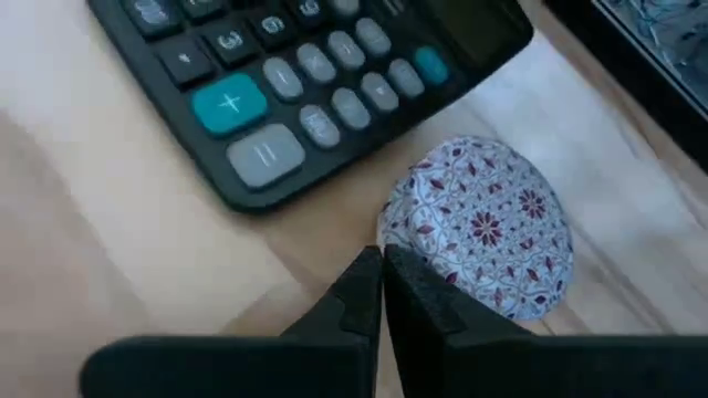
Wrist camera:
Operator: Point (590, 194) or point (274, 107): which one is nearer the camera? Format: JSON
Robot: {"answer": "point (274, 107)"}
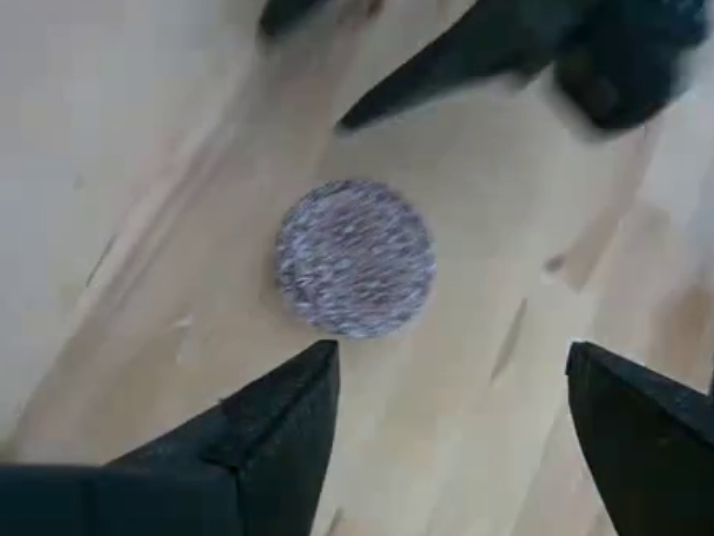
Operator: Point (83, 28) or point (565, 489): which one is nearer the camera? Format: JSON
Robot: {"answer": "point (83, 28)"}
